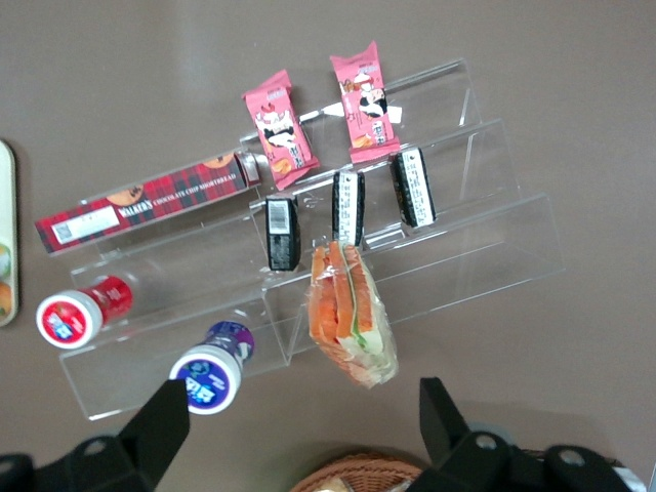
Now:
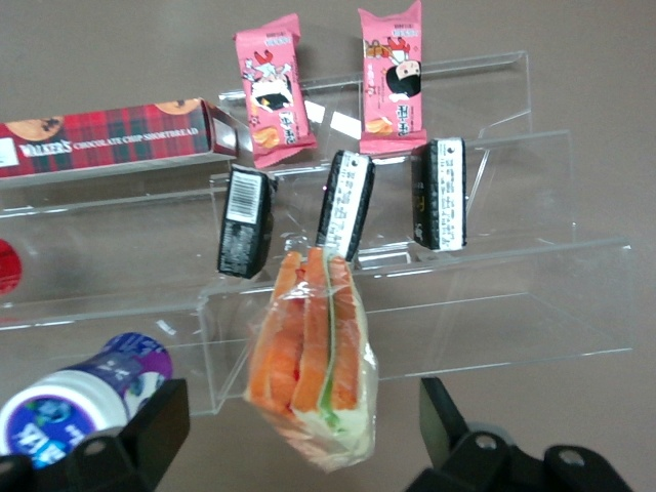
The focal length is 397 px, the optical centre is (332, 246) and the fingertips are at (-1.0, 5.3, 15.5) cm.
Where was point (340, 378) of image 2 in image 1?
[361, 316]
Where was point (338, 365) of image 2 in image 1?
[359, 310]
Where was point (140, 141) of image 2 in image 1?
[198, 191]
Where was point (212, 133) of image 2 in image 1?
[245, 175]
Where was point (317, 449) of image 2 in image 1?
[358, 367]
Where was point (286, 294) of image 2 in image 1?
[320, 276]
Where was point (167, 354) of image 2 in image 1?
[249, 331]
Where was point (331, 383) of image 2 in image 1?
[356, 320]
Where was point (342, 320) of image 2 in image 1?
[358, 284]
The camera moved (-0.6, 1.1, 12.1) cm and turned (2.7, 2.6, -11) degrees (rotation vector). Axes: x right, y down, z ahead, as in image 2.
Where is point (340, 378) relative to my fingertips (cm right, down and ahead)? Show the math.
Match in image 1: (361, 316)
Lens distortion: small
Without the rotation = (361, 316) rotated by (-2.7, -2.6, 11) degrees = (327, 338)
Disparity in y = 338 − 378 = -40 px
Pixels from centre = 338 − 246 = 92 px
Depth = (focal length × move down − pixels from centre × move ahead) / disparity = (397 × 1.1 − 92 × 12.1) / (-40) = (436.7 − 1113.2) / (-40) = -676.5 / (-40) = 16.9 cm
Right of the camera = (x − centre x) × depth / focal length = (340 − 332) × 16.9 / 397 = 0.3 cm
Down from the camera = (y − centre y) × depth / focal length = (378 − 246) × 16.9 / 397 = 5.6 cm
From the fingertips = (right, down, depth) − fingertips = (0.3, 5.6, 16.9) − (-1.0, 5.3, 15.5) = (1.3, 0.3, 1.4) cm
Is that point where the fingertips would close? maybe
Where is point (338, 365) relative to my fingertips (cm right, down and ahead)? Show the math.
Match in image 1: (359, 310)
Lens distortion: small
Without the rotation = (359, 310) rotated by (-2.7, -2.6, 11) degrees = (327, 331)
Disparity in y = 331 − 365 = -34 px
Pixels from centre = 331 − 246 = 85 px
Depth = (focal length × move down − pixels from centre × move ahead) / disparity = (397 × 1.1 − 85 × 12.1) / (-34) = (436.7 − 1028.5) / (-34) = -591.8 / (-34) = 17.4 cm
Right of the camera = (x − centre x) × depth / focal length = (338 − 332) × 17.4 / 397 = 0.3 cm
Down from the camera = (y − centre y) × depth / focal length = (365 − 246) × 17.4 / 397 = 5.2 cm
From the fingertips = (right, down, depth) − fingertips = (0.3, 5.2, 17.4) − (-1.0, 5.3, 15.5) = (1.3, -0.1, 1.9) cm
Is that point where the fingertips would close? no
